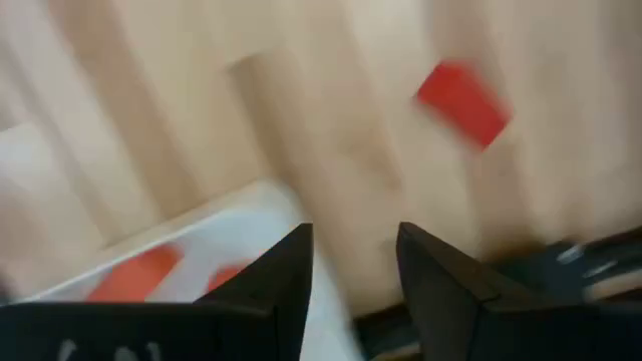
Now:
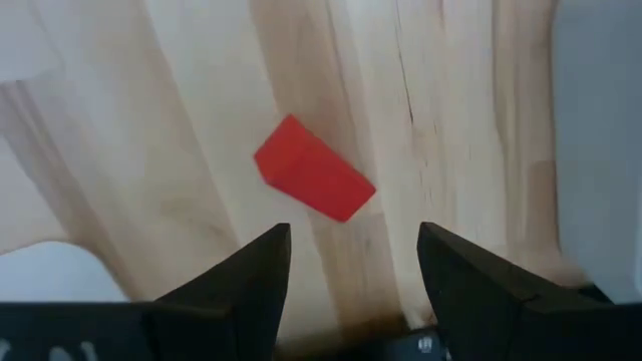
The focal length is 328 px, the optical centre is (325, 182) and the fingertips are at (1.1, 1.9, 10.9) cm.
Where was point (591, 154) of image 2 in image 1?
out of view
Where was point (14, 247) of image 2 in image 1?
[233, 188]
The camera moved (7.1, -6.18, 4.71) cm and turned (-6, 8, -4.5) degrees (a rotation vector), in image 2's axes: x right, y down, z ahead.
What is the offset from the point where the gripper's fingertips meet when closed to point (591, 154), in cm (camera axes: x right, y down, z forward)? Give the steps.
In image 1: out of view, so can't triangulate
Estimated depth: about 16.2 cm
Right of the camera: about 13.3 cm
Down from the camera: about -1.4 cm
From the fingertips = (right, down, depth) - fingertips = (13.3, -1.4, 16.2) - (1.1, 1.9, 10.9) = (12.2, -3.3, 5.3) cm
Between the fingers? no
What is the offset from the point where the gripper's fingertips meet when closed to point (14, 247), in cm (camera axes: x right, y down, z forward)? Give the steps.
In image 1: (233, 188)
Lens distortion: small
Without the rotation = (233, 188) rotated by (6, -8, 4.5) degrees = (182, 143)
Disparity in x = 182 - 14 = 168 px
Pixels from centre = 182 - 325 = -143 px
Depth = (focal length * move right - pixels from centre * move ahead) / disparity = (328 * 7.1 - (-143) * 4.71) / 168 = (2328.8 - (-673.53)) / 168 = 3002.33 / 168 = 17.9 cm
Right of the camera: about -17.2 cm
Down from the camera: about 3.6 cm
From the fingertips = (right, down, depth) - fingertips = (-17.2, 3.6, 17.9) - (1.1, 1.9, 10.9) = (-18.3, 1.7, 7.0) cm
Between the fingers? no
